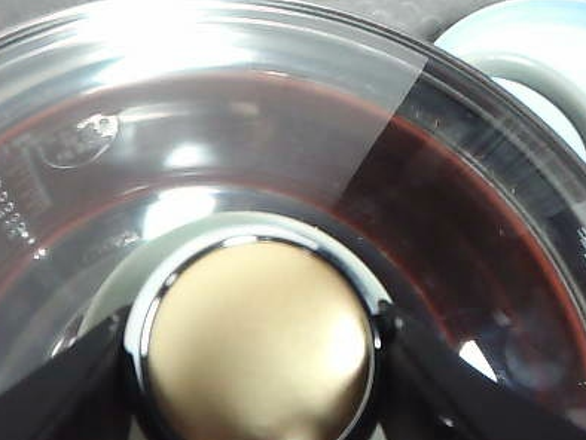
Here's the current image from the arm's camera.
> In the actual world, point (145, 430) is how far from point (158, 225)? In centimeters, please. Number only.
12.6
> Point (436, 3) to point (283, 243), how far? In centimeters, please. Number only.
32.5
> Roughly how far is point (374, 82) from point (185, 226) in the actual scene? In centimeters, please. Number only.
11.3
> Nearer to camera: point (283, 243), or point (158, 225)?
point (283, 243)
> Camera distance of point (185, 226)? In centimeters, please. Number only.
12.8
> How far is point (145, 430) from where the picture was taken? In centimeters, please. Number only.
10.8
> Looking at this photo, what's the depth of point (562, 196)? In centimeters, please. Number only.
20.7
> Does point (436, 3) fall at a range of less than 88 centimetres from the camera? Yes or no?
yes
